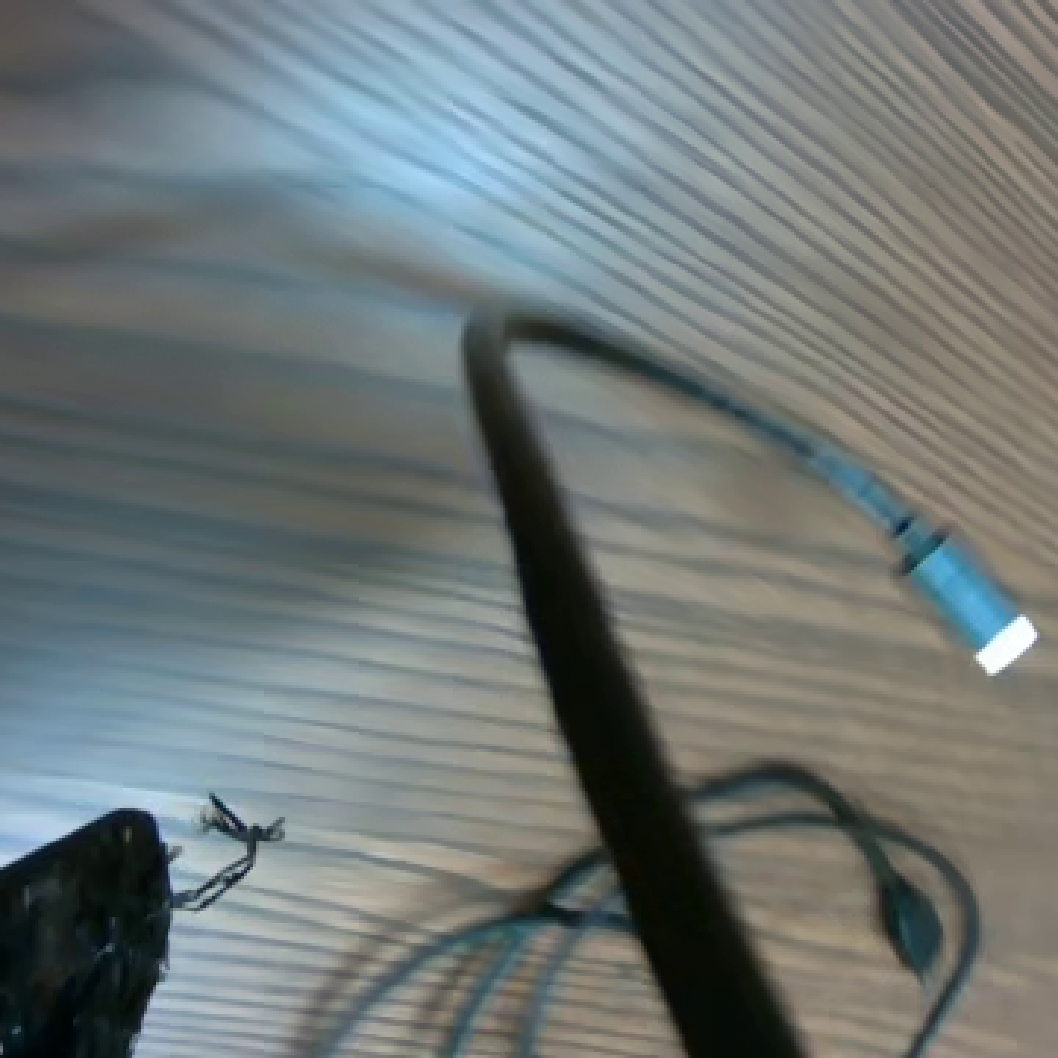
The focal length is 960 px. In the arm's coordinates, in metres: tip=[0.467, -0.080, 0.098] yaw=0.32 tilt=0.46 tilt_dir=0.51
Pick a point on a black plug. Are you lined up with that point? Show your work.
Black plug: at (912, 921)
Spot straight below the gripper: (400, 524)
Error right in the picture ~ 0.148 m
Error up in the picture ~ -0.158 m
Picture right, in the arm's axes = (cos(yaw), sin(yaw)) = (cos(0.32), sin(0.32)) = (0.949, 0.315)
Picture up, in the arm's axes = (-sin(yaw), cos(yaw)) = (-0.315, 0.949)
Move = error right * picture right + error up * picture up = 0.148 * (0.949, 0.315) + (-0.158) * (-0.315, 0.949) = (0.190, -0.103) m
Goal = tip + move = (0.467, -0.080) + (0.190, -0.103) = (0.657, -0.183) m
Length of the move = sqrt(0.190**2 + (-0.103)**2) = 0.216 m
Lined up (within 0.02 m)? 0.216 >= 0.02, so no
